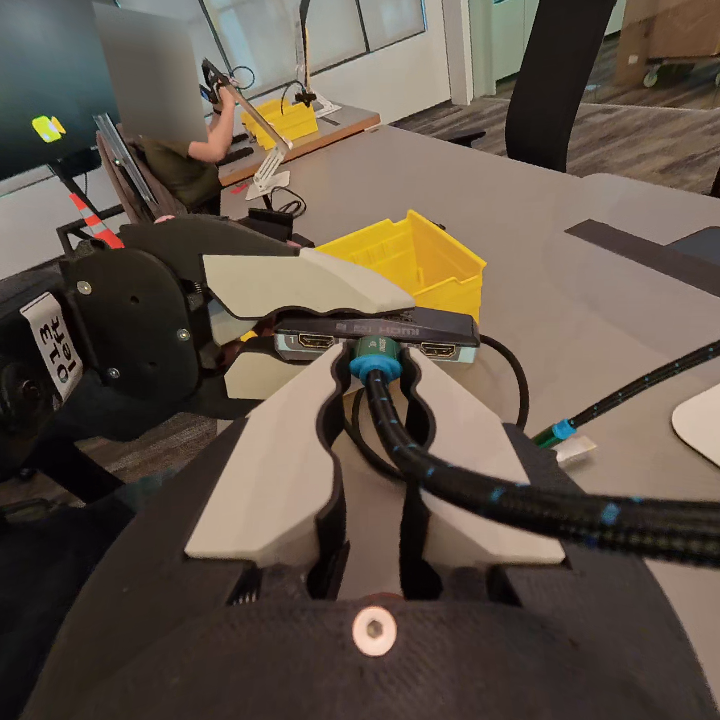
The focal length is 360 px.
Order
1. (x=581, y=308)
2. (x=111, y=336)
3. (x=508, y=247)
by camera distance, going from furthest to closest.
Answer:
(x=508, y=247), (x=581, y=308), (x=111, y=336)

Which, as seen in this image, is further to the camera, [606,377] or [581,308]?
[581,308]

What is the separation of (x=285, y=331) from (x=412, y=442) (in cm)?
9.2

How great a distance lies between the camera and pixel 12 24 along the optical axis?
8.382 feet

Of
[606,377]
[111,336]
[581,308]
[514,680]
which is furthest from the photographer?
[581,308]

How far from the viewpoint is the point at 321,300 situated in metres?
0.159

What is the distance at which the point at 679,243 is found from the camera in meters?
0.460

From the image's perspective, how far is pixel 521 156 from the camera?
3.963 ft

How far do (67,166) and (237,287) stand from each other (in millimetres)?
3959

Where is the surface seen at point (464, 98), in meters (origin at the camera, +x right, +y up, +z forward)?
(1.281, 3.141, 4.554)

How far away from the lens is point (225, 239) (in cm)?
15.3

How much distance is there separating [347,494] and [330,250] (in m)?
0.340

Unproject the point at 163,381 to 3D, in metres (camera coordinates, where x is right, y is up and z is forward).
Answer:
(-0.094, -0.011, 0.176)

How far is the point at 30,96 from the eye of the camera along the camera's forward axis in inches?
107.91

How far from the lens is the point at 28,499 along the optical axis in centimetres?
144.9

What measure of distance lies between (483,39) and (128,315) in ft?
18.386

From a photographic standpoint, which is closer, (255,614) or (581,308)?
(255,614)

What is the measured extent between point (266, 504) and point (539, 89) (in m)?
1.384

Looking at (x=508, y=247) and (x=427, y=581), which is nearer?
(x=427, y=581)

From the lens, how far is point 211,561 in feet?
0.200

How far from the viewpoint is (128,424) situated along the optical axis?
0.323m

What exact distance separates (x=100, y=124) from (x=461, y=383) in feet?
6.116

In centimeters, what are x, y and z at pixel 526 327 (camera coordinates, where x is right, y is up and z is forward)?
(20.1, 3.8, 42.9)
